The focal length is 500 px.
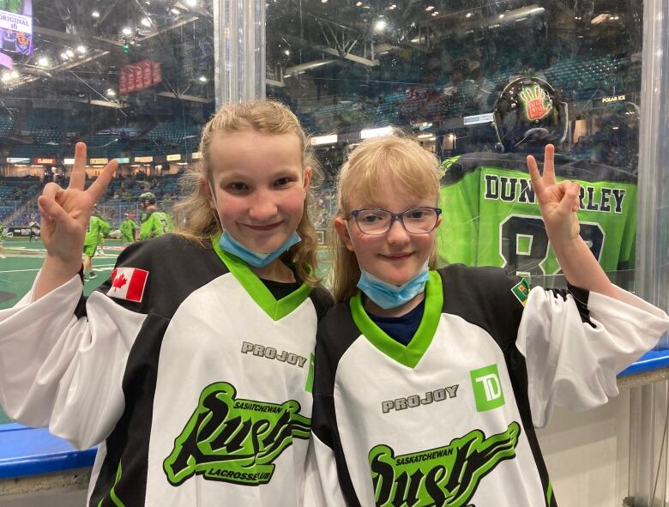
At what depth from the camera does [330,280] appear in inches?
41.8

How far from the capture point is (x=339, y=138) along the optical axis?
5.62ft

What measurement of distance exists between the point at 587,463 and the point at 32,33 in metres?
2.21

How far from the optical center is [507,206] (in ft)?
6.29

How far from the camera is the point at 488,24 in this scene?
6.40 feet

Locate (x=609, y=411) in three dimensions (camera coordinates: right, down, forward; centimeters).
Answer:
(102, 58, 186)

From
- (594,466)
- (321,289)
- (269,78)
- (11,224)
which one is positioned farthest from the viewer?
(594,466)

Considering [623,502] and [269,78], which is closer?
[269,78]

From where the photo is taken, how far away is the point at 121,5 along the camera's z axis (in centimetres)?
138

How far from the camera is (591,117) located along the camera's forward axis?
2.02 metres

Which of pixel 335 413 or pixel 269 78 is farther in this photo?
pixel 269 78

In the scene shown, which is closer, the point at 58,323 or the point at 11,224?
the point at 58,323

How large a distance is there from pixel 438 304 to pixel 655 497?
5.11ft

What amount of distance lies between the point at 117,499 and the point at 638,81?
7.16 feet

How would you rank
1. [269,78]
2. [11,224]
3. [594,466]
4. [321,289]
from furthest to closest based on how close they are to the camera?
1. [594,466]
2. [269,78]
3. [11,224]
4. [321,289]

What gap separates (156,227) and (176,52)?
0.51 meters

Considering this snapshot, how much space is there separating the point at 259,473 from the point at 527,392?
0.50 metres

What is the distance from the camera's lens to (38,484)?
992 millimetres

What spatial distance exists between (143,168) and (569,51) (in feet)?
5.53

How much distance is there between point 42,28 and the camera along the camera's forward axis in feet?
4.20

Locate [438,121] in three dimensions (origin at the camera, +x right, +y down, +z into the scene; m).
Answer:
(0.39, -0.49, 1.88)

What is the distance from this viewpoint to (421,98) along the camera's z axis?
6.16 ft

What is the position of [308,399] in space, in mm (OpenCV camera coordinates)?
(-47, 261, 903)
